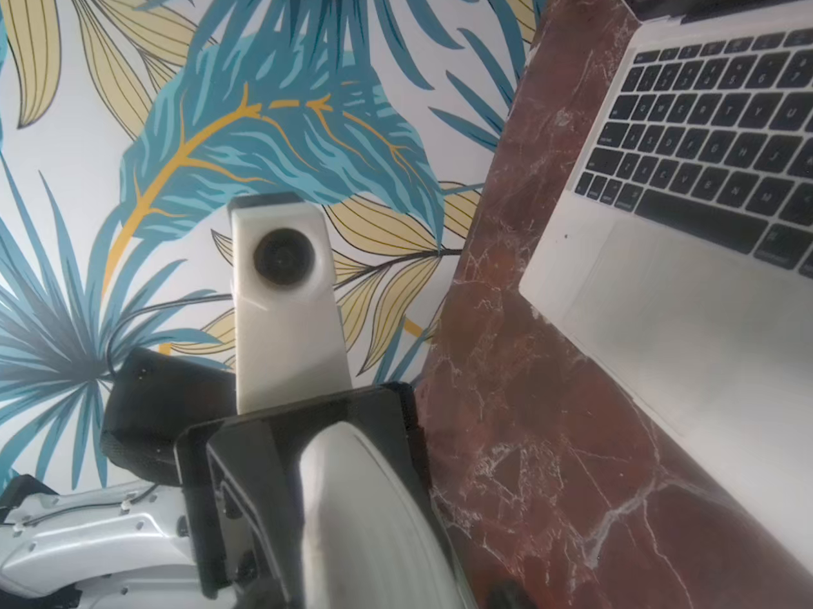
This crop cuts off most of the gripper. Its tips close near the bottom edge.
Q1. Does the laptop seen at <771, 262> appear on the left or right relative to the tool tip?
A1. right

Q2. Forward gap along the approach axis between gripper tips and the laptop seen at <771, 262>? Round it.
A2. around 15 cm

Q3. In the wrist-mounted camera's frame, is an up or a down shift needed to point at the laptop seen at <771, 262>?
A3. up

